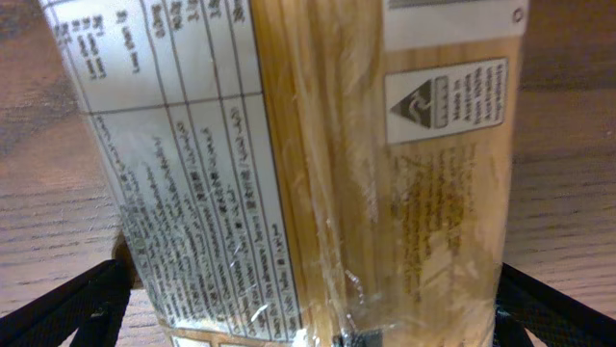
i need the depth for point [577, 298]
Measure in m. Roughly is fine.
about 0.10 metres
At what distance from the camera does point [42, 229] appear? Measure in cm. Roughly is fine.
about 10 centimetres
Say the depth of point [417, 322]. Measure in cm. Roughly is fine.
about 6 centimetres
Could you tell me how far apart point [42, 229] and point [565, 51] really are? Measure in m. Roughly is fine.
about 0.15 metres
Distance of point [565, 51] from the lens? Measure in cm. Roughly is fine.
about 8 centimetres
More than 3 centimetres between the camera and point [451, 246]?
yes
